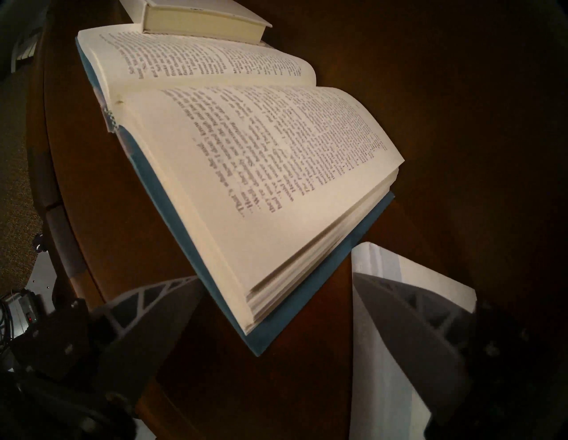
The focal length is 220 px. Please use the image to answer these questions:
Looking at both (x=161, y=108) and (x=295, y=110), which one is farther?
(x=295, y=110)

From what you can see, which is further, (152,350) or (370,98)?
(370,98)

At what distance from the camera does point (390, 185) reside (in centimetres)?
23.5

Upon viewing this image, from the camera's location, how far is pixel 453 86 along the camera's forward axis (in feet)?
0.568

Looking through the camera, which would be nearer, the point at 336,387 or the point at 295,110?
the point at 336,387

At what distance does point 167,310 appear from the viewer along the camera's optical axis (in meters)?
0.077

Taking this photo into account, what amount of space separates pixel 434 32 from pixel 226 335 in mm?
306

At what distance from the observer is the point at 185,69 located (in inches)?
5.75

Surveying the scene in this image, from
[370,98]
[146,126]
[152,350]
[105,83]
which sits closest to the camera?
[152,350]

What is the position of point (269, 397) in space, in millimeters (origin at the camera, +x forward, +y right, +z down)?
(104, -6, 96)

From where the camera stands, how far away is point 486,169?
18.1 cm

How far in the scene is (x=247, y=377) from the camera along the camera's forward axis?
0.104 m

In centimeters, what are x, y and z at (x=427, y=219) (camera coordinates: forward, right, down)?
(24.2, 17.6, 0.1)

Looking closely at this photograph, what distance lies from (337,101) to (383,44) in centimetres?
9.0

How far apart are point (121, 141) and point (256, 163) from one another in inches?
3.30

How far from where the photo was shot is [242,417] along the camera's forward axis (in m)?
0.093

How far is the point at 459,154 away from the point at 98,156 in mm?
309

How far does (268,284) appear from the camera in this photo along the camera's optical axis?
94 mm

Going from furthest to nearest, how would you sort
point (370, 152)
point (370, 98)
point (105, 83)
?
point (370, 98)
point (370, 152)
point (105, 83)

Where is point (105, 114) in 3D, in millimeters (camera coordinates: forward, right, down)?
(127, -119, -71)

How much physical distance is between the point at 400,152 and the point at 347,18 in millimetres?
167

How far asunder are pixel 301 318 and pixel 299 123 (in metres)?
0.129

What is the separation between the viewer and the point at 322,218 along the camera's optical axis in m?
0.119
